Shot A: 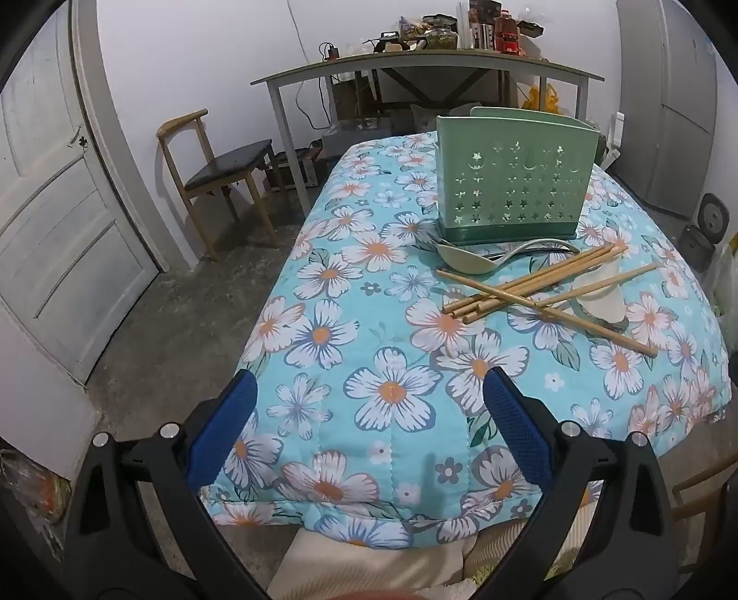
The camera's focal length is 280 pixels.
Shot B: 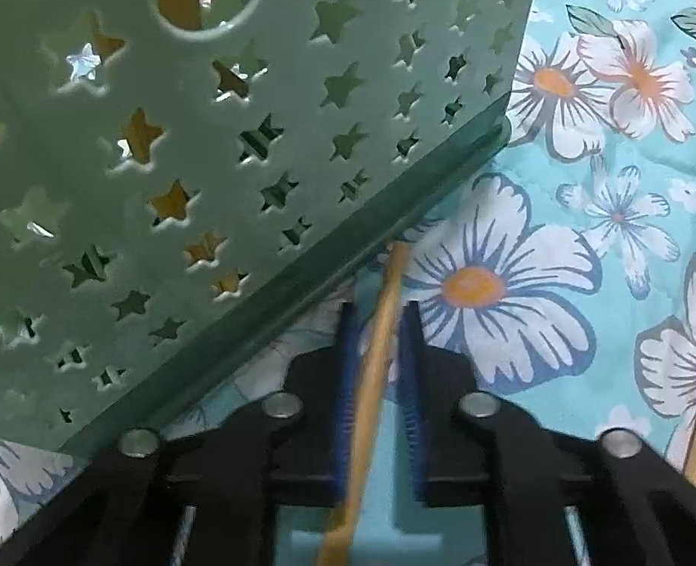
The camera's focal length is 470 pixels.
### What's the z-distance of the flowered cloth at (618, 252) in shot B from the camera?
12.5 cm

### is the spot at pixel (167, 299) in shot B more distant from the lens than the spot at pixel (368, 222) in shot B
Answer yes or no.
no

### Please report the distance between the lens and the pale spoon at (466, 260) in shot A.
22.9 cm

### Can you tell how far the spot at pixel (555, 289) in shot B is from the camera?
12.2 cm

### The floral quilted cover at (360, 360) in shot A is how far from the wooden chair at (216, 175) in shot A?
106.5 cm

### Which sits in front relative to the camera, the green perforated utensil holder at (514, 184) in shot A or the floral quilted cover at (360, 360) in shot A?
the floral quilted cover

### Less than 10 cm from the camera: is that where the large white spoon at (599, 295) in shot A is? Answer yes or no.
no

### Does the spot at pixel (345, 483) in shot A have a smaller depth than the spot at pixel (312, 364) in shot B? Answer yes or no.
no

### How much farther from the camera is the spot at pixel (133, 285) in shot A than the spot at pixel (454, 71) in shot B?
98.5 cm

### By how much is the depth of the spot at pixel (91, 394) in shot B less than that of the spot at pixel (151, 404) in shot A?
60.2 cm

